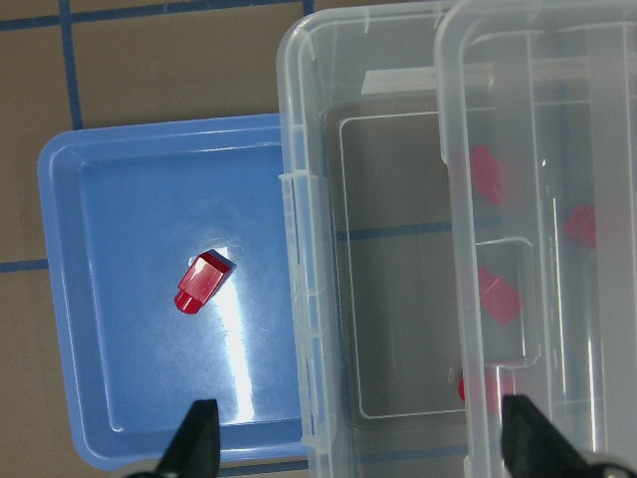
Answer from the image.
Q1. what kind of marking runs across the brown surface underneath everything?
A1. dark blue grid lines

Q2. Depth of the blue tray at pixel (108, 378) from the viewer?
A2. 476 mm

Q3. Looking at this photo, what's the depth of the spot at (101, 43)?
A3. 451 mm

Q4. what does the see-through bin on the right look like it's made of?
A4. clear plastic

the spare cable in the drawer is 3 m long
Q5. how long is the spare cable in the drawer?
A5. 3 m

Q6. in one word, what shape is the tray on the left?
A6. rectangular

